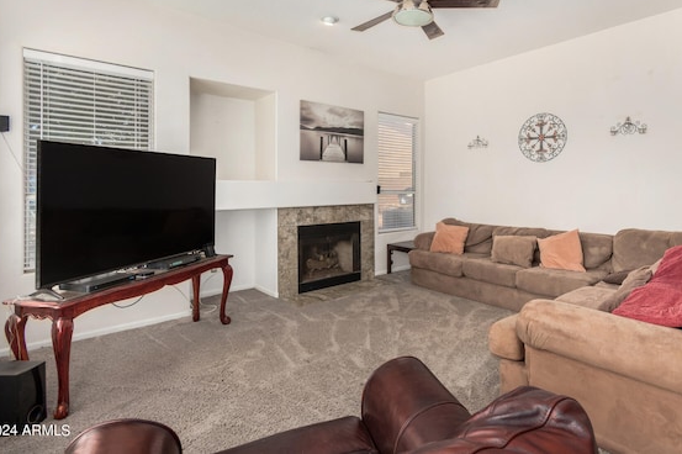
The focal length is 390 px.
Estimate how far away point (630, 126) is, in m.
4.031
